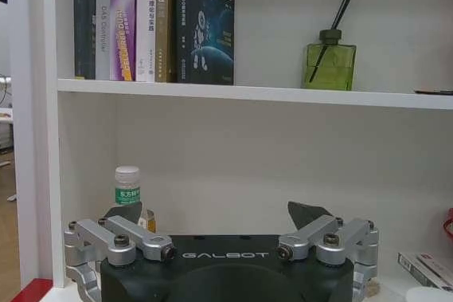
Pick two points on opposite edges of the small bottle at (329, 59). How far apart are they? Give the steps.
True span ≈ 8.8 cm
Edge pixels: (305, 57), (354, 62)
Span in the image = √((354 − 305)² + (62 − 57)²) = 49 px
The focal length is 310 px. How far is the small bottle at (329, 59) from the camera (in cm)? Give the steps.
Depth = focal length × true span ÷ span in the image = 310 × 8.8 ÷ 49 = 55.7 cm
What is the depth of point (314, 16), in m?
0.609
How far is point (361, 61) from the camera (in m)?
0.613
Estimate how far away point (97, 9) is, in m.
0.501
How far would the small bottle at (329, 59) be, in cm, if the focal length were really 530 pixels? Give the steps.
Depth = focal length × true span ÷ span in the image = 530 × 8.8 ÷ 49 = 95.2 cm
